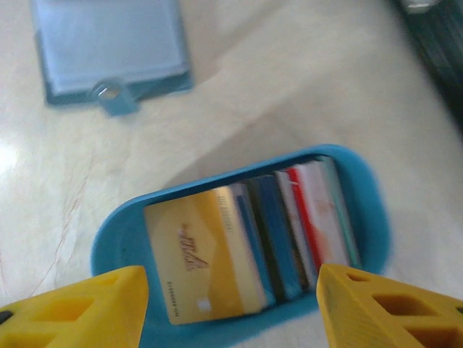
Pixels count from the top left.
Suppose the left side of the image were blacked out. Would the card holder seen at (108, 43) be hidden?
A: yes B: no
A
Which way should the card holder seen at (108, 43) slide to get farther from the centre of the photo, right or left?
A: right B: left
B
